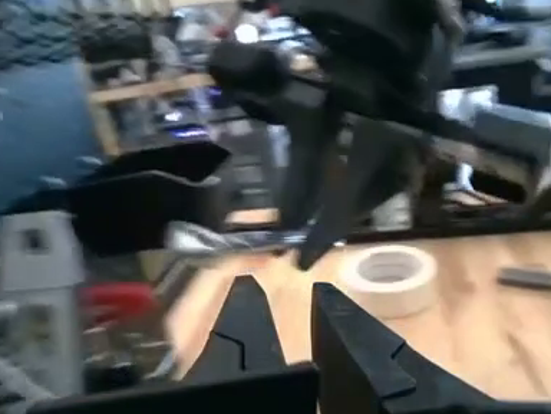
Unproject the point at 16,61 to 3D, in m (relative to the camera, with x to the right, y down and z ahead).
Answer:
(-0.166, -0.093, 0.302)

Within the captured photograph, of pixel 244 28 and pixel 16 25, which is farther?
pixel 244 28

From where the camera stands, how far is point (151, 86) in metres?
2.166

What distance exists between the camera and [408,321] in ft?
1.727

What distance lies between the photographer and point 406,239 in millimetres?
709

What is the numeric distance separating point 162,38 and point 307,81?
2.161m

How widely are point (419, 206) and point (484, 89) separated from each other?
1.753 ft

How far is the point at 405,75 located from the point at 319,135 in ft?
0.162

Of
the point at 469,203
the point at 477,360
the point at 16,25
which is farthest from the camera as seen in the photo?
the point at 469,203

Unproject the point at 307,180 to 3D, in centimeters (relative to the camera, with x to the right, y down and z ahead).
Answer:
(1.6, -1.3, 23.7)

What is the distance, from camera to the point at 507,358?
1.455 ft

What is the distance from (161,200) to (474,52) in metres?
1.058

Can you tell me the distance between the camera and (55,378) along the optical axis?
231mm

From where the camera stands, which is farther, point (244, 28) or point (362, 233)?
point (244, 28)

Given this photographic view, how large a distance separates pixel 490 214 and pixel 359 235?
19.6 cm

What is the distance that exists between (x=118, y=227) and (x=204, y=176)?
0.093 metres

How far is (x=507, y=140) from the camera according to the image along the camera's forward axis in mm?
197

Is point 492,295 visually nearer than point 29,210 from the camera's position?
No

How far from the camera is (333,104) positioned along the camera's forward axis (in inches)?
9.32

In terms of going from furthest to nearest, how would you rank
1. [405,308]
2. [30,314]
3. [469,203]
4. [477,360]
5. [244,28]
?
[244,28], [469,203], [405,308], [477,360], [30,314]

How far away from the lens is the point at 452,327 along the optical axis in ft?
1.653

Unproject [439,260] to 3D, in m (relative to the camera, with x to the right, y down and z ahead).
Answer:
(0.227, 0.074, 0.635)

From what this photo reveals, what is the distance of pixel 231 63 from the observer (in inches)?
10.02
